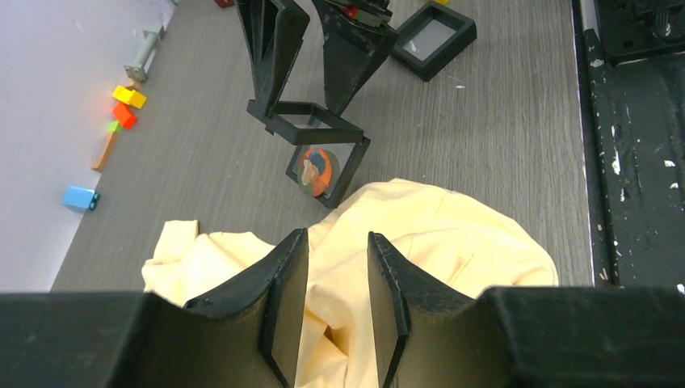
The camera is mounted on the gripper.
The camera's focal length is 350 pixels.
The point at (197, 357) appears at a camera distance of 44 mm.
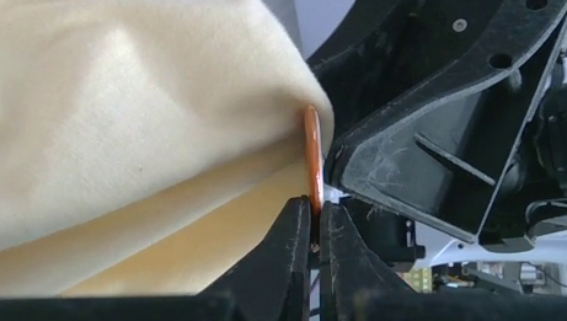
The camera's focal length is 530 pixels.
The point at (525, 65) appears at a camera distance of 193 mm.
